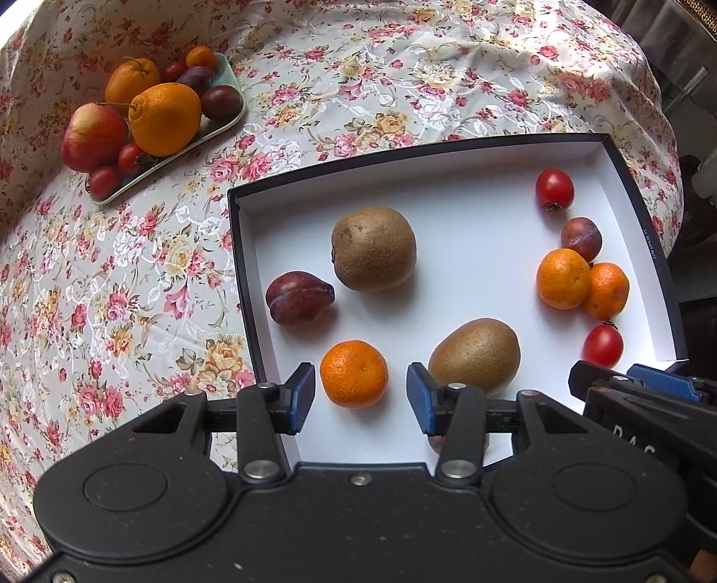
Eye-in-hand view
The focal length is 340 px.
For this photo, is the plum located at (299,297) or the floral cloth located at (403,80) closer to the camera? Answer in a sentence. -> The plum is closer.
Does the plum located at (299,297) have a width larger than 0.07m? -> No
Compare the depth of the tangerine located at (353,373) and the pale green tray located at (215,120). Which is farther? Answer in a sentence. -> The farther one is the pale green tray.
